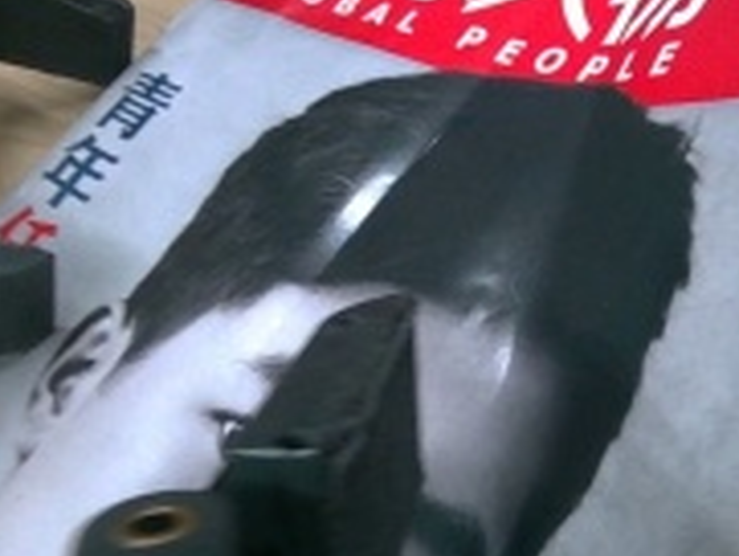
I'm trying to figure out if the point at x=108, y=96 or the point at x=589, y=533 is closer to the camera. Which? Answer: Should be the point at x=589, y=533.
What's the distance between the point at x=438, y=181 and the point at x=589, y=533? (in cm) Answer: I get 6.9 cm.
What distance separates the point at x=381, y=104 from the camera? (in cm) Answer: Around 17.7 cm.
Is the gap between the camera and the point at x=30, y=280 smaller than 11 cm? Answer: Nope
